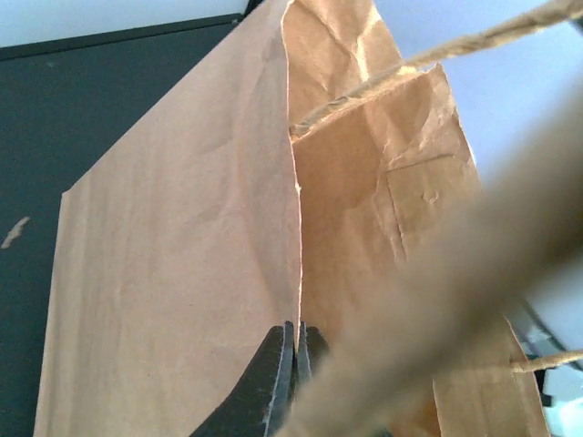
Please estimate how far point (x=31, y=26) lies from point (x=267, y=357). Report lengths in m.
0.603

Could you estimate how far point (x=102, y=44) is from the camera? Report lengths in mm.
536

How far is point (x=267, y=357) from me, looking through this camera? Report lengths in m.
0.072

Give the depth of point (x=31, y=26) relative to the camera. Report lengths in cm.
47.4

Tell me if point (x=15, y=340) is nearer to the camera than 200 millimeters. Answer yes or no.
No.

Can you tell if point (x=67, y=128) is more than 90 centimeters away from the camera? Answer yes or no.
No.

